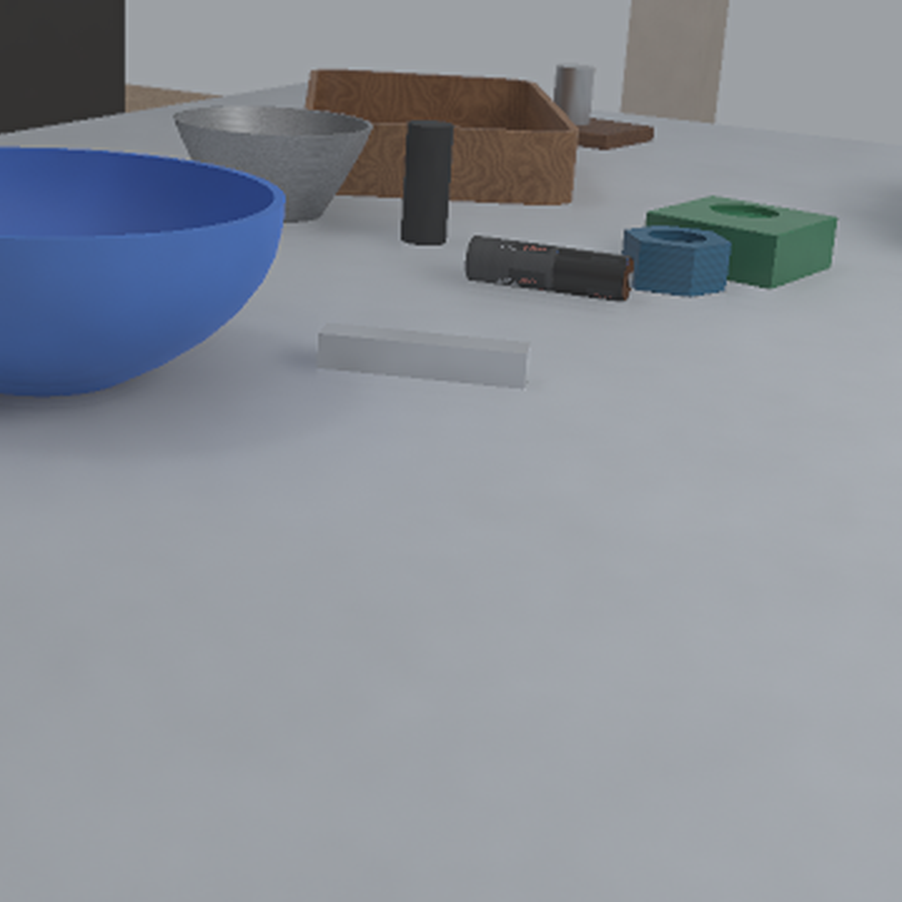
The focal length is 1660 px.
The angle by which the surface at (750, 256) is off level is 90°.
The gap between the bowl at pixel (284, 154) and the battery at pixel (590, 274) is 10 centimeters.
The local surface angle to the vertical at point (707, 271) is 0°.
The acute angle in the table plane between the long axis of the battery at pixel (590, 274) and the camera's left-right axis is 20°.
